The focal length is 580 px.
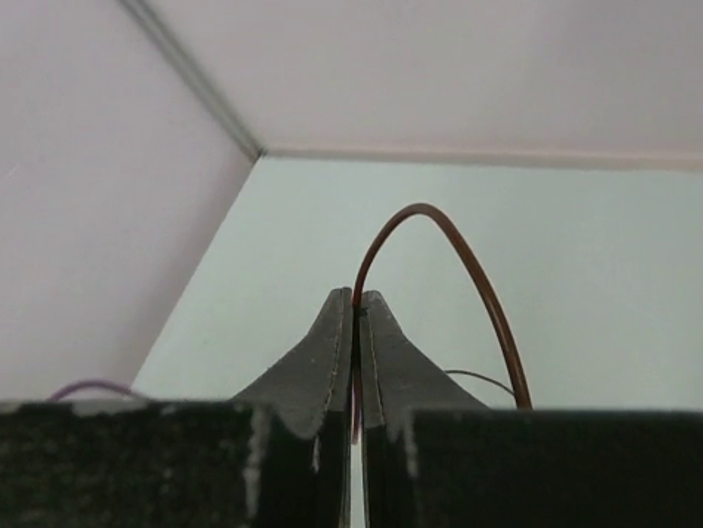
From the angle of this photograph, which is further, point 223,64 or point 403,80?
point 223,64

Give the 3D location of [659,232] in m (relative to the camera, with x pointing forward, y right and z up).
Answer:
(0.705, 0.383, 0.039)

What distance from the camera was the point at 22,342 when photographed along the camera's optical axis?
2.732 ft

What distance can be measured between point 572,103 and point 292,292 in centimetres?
48.7

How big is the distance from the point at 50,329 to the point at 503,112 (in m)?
0.734

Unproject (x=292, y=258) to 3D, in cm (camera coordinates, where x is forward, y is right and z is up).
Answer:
(94.6, -9.6, 0.9)

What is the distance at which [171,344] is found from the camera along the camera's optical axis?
95.5 cm

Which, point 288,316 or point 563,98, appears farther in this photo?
point 288,316

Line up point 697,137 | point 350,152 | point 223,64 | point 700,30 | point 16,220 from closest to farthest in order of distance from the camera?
point 700,30 < point 697,137 < point 16,220 < point 223,64 < point 350,152

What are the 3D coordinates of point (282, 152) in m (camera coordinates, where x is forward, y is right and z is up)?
(1.110, -0.134, 0.216)

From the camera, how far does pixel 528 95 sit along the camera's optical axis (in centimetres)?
75.2

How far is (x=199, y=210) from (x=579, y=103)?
0.680 metres

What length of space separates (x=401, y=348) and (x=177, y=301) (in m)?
0.966

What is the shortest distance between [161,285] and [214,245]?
0.115 metres

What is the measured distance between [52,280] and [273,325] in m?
0.332

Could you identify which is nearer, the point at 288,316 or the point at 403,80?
the point at 403,80

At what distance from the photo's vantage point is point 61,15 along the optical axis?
804 millimetres

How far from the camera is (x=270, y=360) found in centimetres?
85.3

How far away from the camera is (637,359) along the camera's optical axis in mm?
639

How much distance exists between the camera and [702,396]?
0.592 meters

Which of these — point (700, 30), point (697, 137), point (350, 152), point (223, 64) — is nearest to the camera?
point (700, 30)

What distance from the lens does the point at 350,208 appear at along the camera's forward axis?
3.124 ft

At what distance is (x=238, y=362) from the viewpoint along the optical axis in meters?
0.877
